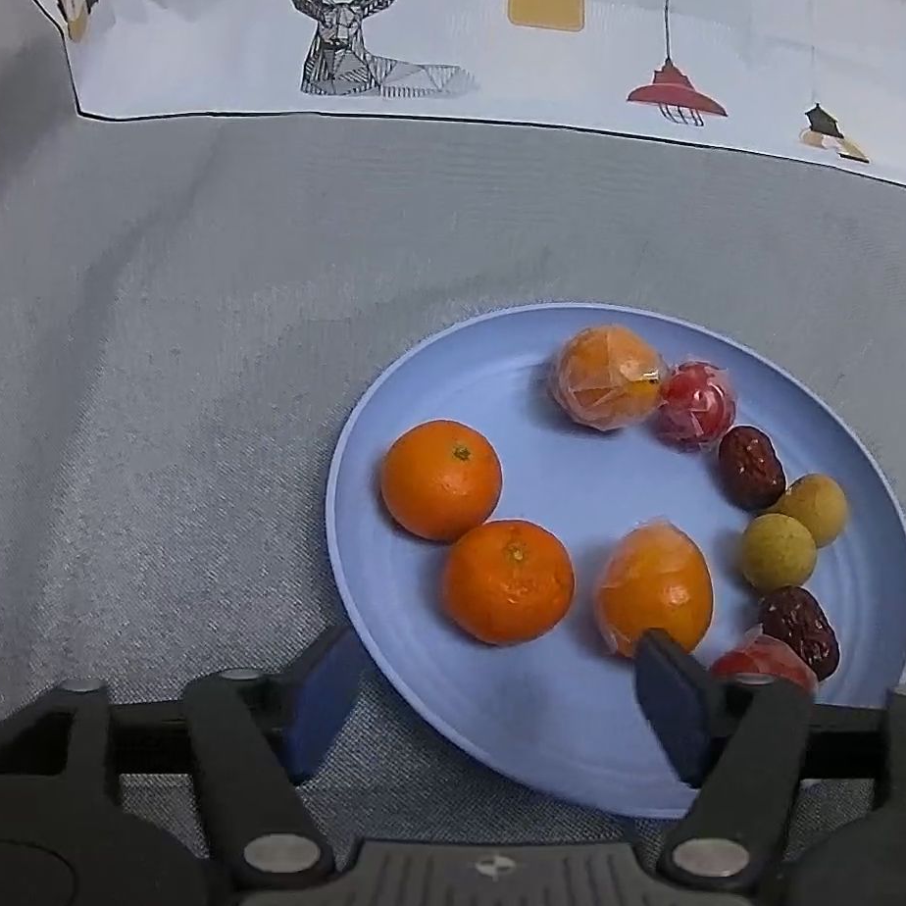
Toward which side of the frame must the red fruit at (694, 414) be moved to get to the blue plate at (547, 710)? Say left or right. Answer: left
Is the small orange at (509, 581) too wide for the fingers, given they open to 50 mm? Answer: no
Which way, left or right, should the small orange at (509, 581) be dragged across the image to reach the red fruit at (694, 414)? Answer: right
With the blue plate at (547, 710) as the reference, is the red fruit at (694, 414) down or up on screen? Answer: up
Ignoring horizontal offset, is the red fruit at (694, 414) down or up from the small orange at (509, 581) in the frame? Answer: up
